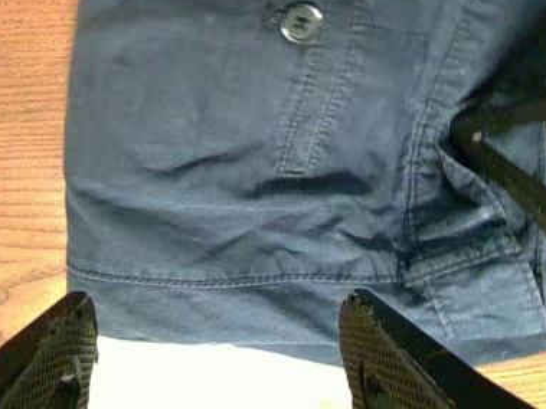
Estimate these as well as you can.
The direct distance between the navy fabric at pixel (275, 192) and the button at pixel (300, 25) works out to 8 cm.
Along the camera's viewing axis, the navy fabric at pixel (275, 192) is 24 cm out.
